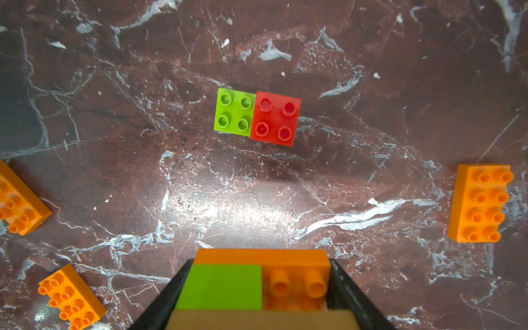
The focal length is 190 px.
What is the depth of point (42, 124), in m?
0.169
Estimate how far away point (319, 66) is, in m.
0.151
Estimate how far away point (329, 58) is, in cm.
15.0
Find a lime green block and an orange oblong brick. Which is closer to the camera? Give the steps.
Lime green block: at (219, 286), depth: about 7.4 cm
Orange oblong brick: at (72, 296), depth: about 19.0 cm
Compare the depths: 7.4 < 19.0
Answer: lime green block
